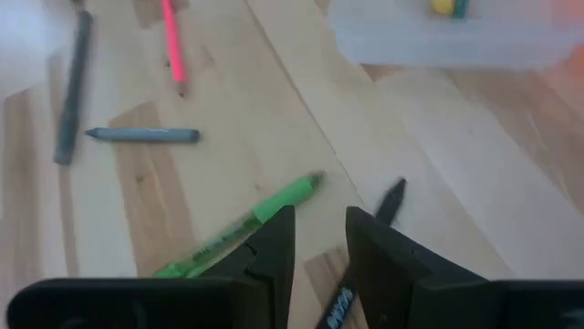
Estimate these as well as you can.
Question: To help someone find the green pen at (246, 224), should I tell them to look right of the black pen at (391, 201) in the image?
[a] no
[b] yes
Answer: [a] no

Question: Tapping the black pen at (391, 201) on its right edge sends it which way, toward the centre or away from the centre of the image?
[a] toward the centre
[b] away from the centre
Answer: [a] toward the centre

